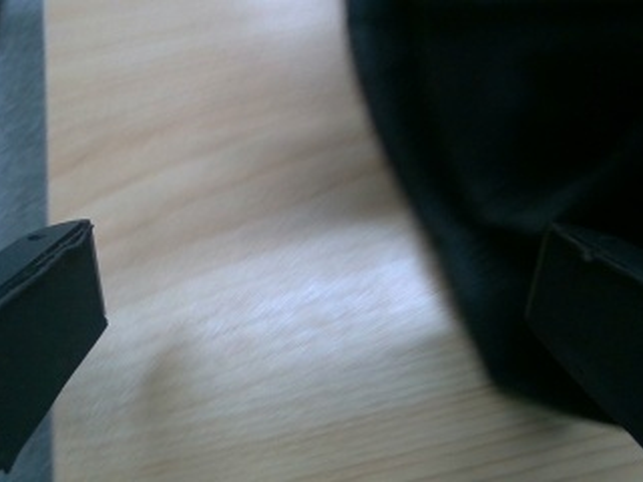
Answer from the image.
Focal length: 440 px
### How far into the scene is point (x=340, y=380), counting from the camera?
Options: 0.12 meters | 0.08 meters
0.12 meters

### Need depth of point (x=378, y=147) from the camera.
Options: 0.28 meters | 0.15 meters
0.15 meters

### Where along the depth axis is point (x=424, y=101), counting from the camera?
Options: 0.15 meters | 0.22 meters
0.15 meters

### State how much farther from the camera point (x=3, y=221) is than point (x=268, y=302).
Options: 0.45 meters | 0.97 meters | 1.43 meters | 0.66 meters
0.66 meters

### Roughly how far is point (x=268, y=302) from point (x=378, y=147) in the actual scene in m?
0.07 meters

